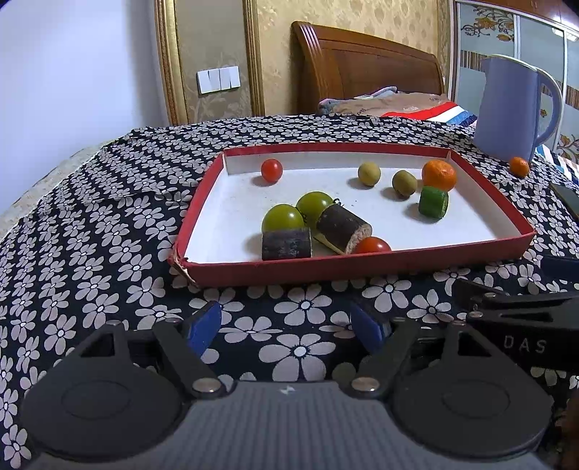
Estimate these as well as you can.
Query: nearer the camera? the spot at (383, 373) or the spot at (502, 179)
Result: spot at (383, 373)
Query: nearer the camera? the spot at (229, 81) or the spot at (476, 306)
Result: spot at (476, 306)
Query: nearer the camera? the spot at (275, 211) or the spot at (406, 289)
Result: spot at (406, 289)
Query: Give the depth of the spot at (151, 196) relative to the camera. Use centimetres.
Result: 31.3
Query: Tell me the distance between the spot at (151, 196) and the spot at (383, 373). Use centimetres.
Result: 33.2
